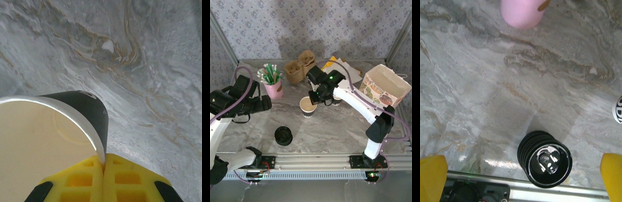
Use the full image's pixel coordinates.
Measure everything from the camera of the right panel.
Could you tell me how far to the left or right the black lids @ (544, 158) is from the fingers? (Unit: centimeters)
right: 4.3
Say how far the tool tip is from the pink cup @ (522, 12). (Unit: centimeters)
31.7
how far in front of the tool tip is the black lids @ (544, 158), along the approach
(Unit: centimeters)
16.9
